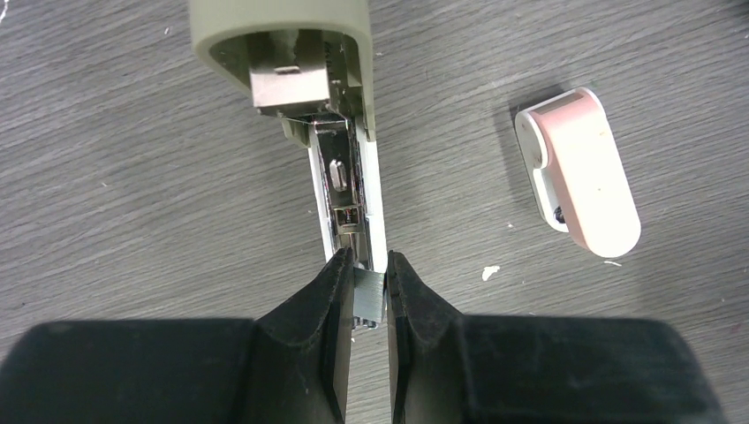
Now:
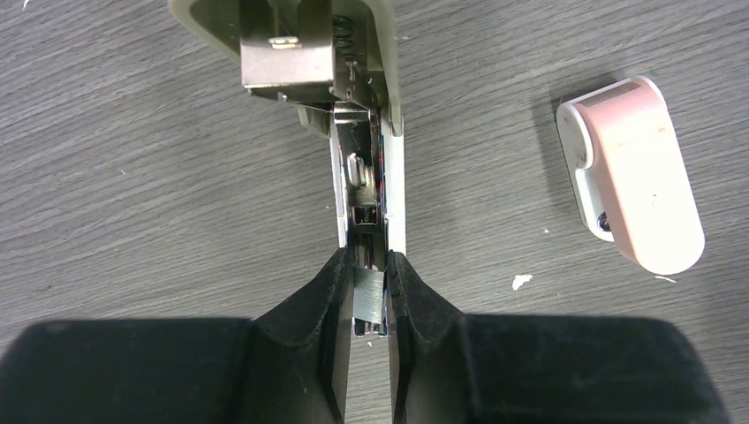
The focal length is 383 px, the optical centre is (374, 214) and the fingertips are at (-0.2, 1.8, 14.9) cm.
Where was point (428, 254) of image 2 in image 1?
[406, 251]
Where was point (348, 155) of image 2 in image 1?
[329, 161]
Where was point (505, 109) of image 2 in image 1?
[470, 117]
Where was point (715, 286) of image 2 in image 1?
[653, 267]
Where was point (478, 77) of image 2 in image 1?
[445, 89]
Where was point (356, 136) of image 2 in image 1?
[336, 144]
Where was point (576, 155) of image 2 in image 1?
[533, 157]
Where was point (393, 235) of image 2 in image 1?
[374, 234]
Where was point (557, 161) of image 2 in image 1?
[517, 162]
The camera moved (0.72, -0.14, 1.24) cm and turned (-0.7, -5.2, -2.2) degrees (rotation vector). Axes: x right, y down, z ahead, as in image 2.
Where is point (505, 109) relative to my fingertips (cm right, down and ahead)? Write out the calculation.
In image 1: (470, 117)
Lens distortion: small
With the camera's turn undone = (470, 117) rotated by (0.7, 5.2, 2.2) degrees = (512, 114)
Disparity in x = 512 - 505 = 7 px, too small to triangulate
Depth ≈ 15.3 cm
Right of the camera = (x - centre x) · depth / focal length = (505 - 374) · 15.3 / 383 = 5.2 cm
Down from the camera = (y - centre y) · depth / focal length = (109 - 214) · 15.3 / 383 = -4.2 cm
From the fingertips = (right, down, depth) - fingertips = (5.2, -4.2, 15.3) - (-0.2, 1.8, 14.9) = (5.4, -6.0, 0.4) cm
Would the fingertips close on that exact spot? no
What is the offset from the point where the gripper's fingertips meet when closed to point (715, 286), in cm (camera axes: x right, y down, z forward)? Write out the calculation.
In image 1: (653, 267)
Lens distortion: small
With the camera's turn undone = (653, 267) rotated by (0.7, 5.2, 2.2) degrees = (707, 278)
Disparity in x = 707 - 715 = -8 px, too small to triangulate
Depth ≈ 17.3 cm
Right of the camera ≈ 15.7 cm
Down from the camera ≈ 3.3 cm
From the fingertips = (right, down, depth) - fingertips = (15.7, 3.3, 17.3) - (-0.2, 1.8, 14.9) = (15.9, 1.5, 2.4) cm
Would the fingertips close on that exact spot? no
